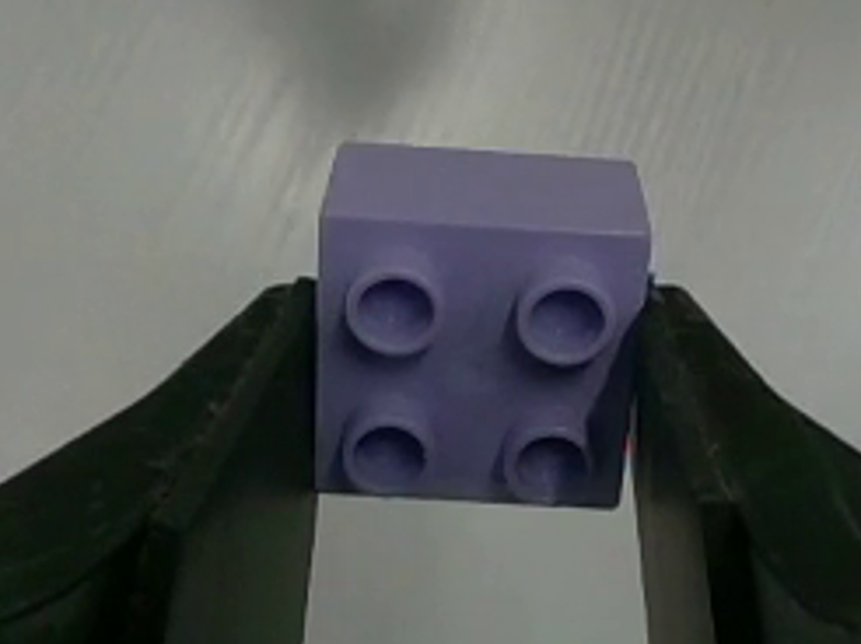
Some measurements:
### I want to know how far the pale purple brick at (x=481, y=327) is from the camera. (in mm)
That's 131 mm.

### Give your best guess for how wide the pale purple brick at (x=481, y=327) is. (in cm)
Probably around 3.0 cm.

